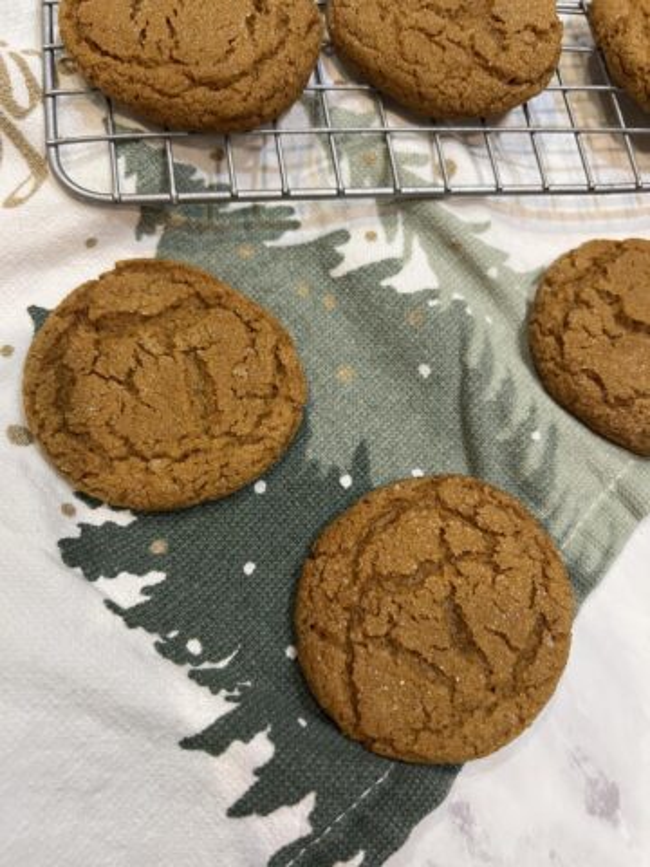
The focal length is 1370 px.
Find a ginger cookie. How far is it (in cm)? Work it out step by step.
Pixel: (436, 620)
Opposite edges: (407, 761), (464, 479)
Span in the image = √((464 - 407)² + (761 - 479)²) = 288 px
Actual span ≈ 7.3 cm
Depth = focal length × actual span / span in the image = 1370 × 7.3 / 288 = 34.7 cm
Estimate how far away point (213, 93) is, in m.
0.368
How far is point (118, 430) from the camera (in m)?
0.346
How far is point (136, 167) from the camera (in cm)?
37.7
